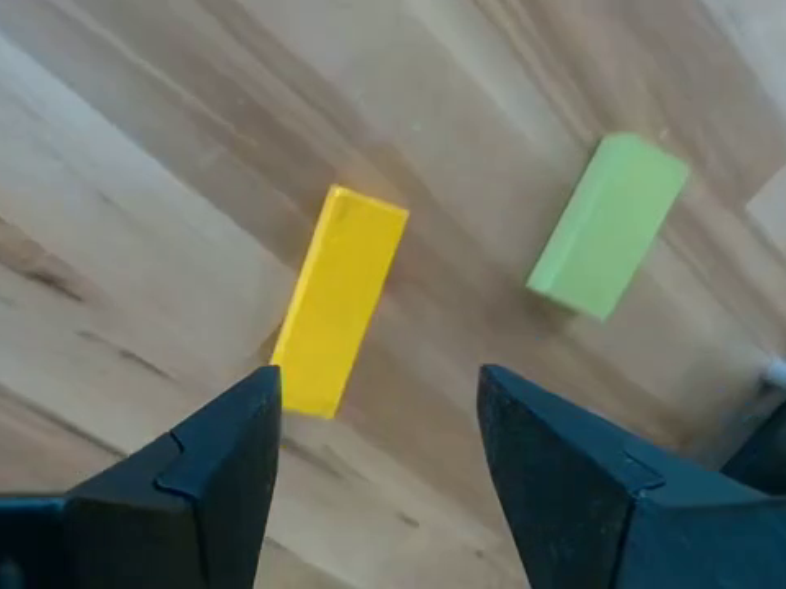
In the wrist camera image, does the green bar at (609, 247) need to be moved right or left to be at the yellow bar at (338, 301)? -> left
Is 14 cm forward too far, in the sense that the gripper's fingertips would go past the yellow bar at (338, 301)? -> Yes
